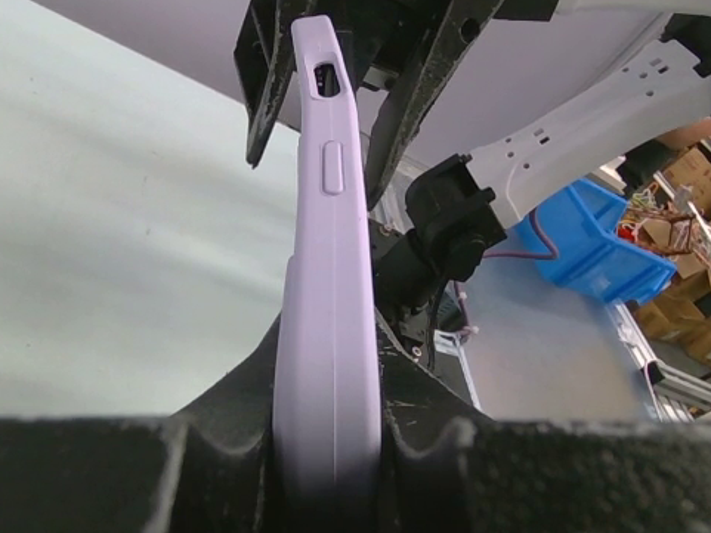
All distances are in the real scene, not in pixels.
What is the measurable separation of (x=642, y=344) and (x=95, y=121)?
0.860 meters

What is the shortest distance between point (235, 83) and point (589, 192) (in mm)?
578

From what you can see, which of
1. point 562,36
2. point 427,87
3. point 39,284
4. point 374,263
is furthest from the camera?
point 562,36

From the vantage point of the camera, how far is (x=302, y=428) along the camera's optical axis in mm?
71

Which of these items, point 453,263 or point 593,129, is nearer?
point 593,129

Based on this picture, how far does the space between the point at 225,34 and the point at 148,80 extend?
14.9 centimetres

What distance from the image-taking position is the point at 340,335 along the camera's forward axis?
0.077 m

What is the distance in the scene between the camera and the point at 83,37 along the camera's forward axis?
1.910 feet

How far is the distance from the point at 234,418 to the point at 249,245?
17.89 inches

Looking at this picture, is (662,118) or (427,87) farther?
(662,118)

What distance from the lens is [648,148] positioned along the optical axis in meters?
0.502

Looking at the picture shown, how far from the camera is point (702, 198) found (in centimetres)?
418.3

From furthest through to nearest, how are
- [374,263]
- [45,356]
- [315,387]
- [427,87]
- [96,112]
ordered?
[374,263]
[96,112]
[45,356]
[427,87]
[315,387]

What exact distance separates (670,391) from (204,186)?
0.721m

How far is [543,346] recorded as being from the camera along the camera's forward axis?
29.01 inches

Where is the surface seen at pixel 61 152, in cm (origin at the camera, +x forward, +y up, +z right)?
(45.4, 9.2, -23.8)

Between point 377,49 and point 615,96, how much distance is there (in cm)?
28.4

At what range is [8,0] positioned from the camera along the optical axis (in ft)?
1.791

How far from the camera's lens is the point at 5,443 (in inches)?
1.35

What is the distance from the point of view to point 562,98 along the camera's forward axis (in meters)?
0.847

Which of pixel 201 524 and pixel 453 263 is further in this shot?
pixel 453 263

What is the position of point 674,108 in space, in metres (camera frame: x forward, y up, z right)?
(0.447, 0.123, 0.248)

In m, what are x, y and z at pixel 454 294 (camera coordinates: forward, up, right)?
(0.652, -0.031, 0.110)
